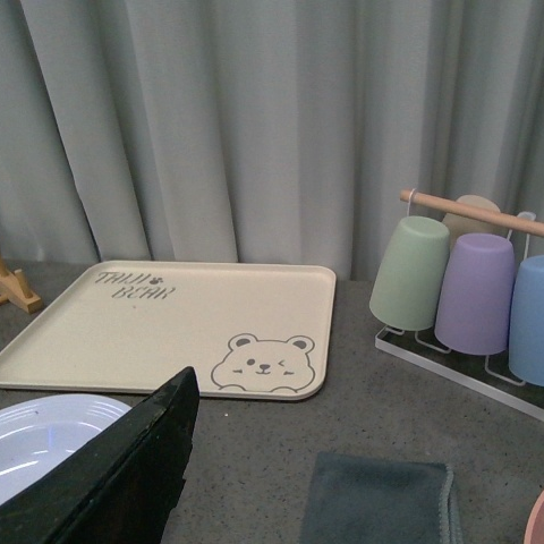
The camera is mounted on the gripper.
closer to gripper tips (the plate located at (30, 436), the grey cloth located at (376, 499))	The grey cloth.
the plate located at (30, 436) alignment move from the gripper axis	11.4 inches left and 10.2 inches down.
